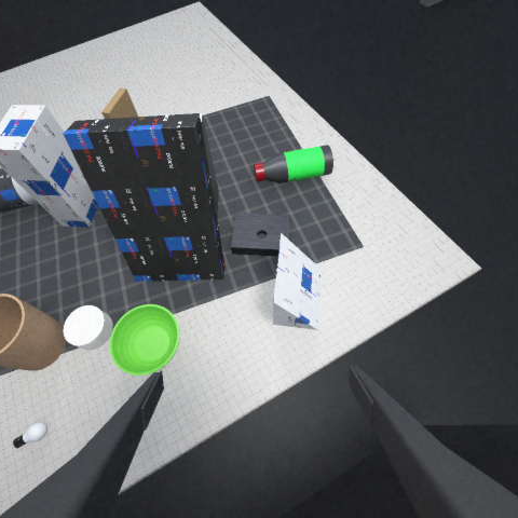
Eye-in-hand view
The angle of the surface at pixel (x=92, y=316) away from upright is 90°.
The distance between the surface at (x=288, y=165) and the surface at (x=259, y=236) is 13 cm.
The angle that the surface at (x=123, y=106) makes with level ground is 90°.
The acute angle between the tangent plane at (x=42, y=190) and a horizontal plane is 90°.
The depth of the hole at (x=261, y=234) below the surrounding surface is 1 cm.
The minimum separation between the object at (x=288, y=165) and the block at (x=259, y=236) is 7 cm.
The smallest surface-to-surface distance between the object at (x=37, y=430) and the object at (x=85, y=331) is 9 cm.
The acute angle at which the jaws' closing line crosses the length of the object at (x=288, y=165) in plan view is 8°.
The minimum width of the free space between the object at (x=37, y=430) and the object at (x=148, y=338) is 11 cm.
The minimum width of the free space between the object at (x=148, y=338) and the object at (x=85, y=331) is 2 cm.
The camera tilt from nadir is 28°.
